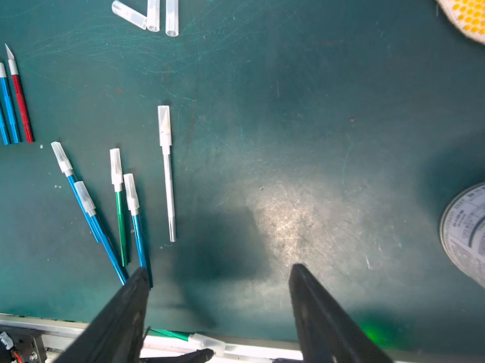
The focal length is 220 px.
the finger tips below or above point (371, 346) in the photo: above
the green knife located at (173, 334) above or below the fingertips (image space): below
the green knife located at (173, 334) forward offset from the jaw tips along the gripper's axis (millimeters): 86
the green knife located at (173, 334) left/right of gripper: left
